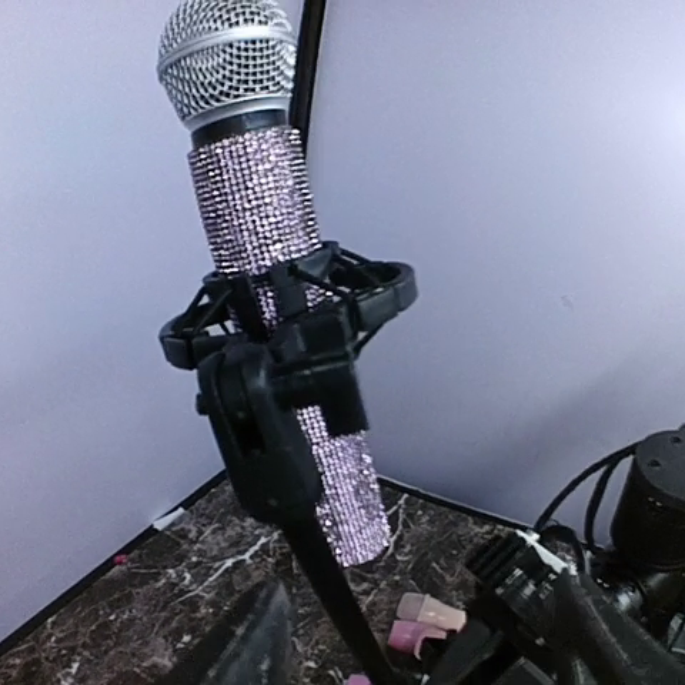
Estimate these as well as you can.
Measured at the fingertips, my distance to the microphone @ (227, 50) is 16.0 centimetres.
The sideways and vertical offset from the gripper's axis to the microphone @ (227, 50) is 6.0 centimetres to the left and 11.9 centimetres up.
